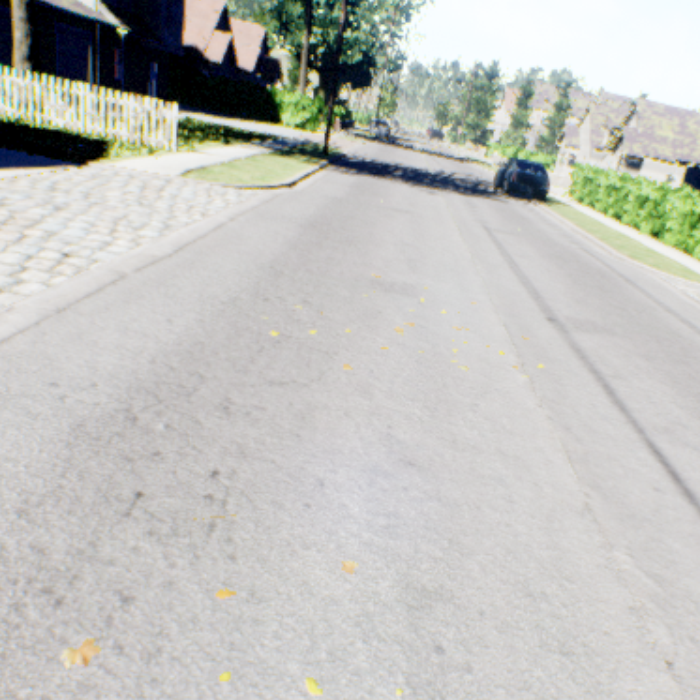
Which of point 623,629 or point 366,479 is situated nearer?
point 623,629

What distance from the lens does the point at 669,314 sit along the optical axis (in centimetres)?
1004

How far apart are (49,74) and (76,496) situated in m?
31.8

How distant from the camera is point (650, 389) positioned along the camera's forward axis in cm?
632

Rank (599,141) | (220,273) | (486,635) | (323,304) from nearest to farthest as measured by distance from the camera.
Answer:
1. (486,635)
2. (323,304)
3. (220,273)
4. (599,141)

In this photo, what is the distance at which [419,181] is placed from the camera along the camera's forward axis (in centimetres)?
2540

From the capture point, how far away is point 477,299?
874 cm

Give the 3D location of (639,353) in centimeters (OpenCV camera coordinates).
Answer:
(381, 5, 754)

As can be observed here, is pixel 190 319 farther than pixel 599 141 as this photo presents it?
No

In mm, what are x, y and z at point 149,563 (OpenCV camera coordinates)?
(-938, 1024, 2910)

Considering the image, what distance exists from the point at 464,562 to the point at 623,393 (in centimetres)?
374

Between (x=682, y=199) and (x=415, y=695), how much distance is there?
2101 cm

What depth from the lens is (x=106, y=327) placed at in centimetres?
550

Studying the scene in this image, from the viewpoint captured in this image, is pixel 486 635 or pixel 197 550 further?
pixel 197 550

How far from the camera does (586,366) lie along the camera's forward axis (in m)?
6.69

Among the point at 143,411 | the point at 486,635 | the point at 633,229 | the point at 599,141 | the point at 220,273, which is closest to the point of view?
the point at 486,635

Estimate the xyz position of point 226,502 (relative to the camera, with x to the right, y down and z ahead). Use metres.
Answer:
(-0.68, 0.87, 3.43)

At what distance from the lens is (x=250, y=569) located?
2955 millimetres

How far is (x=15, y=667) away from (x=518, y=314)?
23.8 feet

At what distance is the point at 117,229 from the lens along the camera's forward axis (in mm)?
8568

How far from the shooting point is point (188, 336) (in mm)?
5600

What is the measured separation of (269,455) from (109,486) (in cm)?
96

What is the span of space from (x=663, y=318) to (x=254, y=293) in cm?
689
